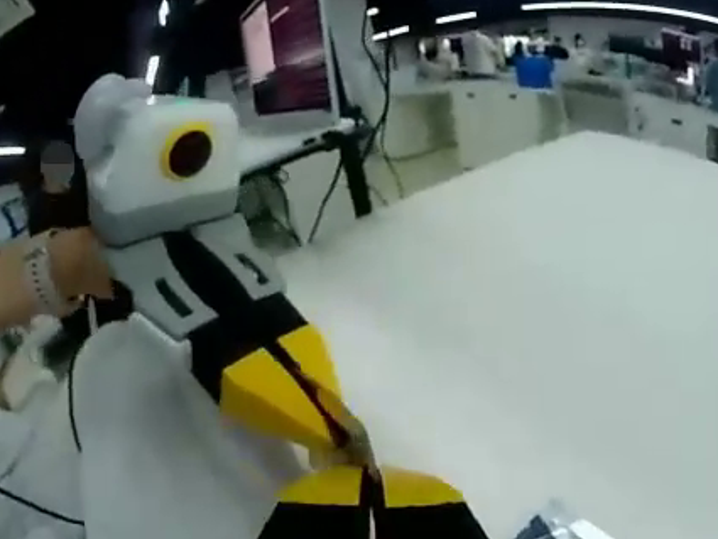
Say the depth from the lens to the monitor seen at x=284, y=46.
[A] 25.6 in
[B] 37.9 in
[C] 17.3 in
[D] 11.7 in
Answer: C
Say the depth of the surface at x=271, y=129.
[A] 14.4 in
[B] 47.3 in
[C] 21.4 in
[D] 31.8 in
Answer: C
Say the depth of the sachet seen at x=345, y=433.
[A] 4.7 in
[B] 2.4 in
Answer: A
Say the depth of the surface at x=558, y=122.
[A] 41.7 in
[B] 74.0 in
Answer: B
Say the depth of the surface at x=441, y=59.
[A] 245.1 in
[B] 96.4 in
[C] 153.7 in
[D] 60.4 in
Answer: C
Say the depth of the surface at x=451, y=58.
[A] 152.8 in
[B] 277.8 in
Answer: A
